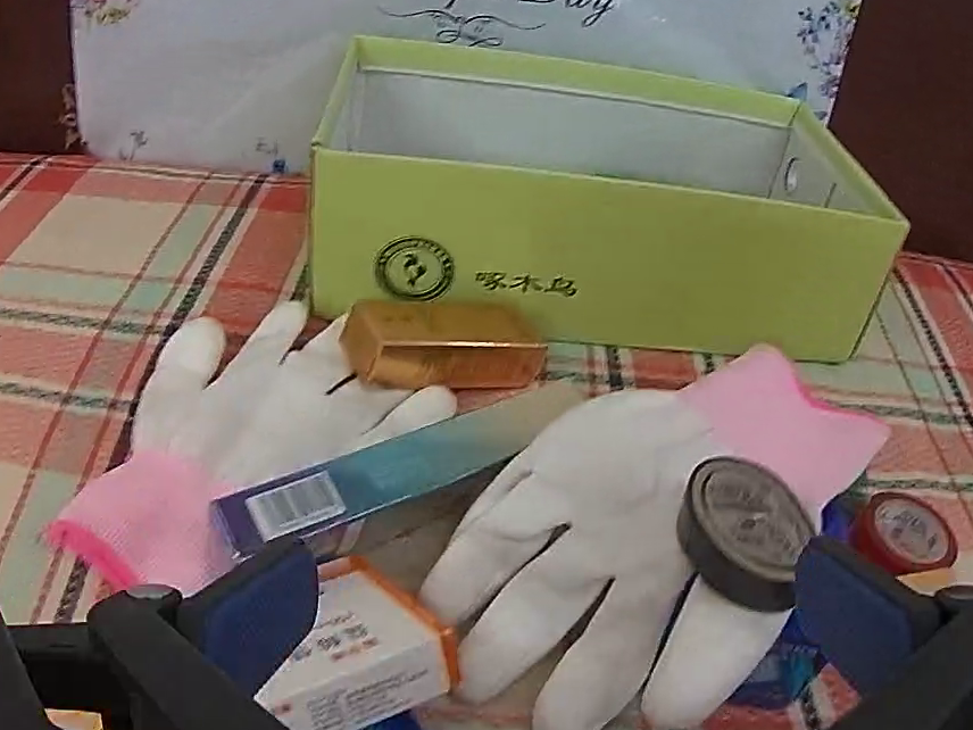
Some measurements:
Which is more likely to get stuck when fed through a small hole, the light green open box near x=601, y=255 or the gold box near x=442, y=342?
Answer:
The light green open box
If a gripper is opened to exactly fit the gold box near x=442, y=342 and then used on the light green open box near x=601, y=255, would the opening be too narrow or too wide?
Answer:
Too narrow
